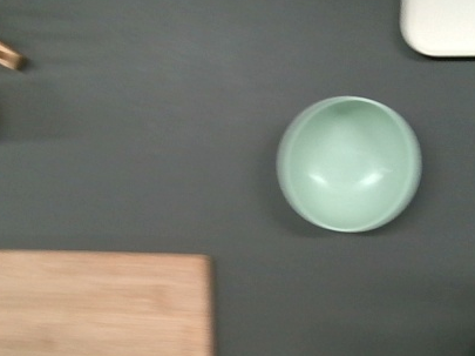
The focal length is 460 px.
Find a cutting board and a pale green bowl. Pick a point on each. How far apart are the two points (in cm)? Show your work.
Cutting board: at (46, 314), depth ≈ 57.1 cm
Pale green bowl: at (348, 158), depth ≈ 49.4 cm
Gap in the image plane ≈ 41.2 cm
Depth gap = 57.1 − 49.4 = 7.7 cm
Straight-line distance = √(gap in the image plane² + depth gap²) = √(41.2² + 7.7²) = 41.9 cm
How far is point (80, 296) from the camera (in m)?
0.560
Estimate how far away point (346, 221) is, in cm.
47.9
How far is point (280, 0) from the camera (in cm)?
49.2
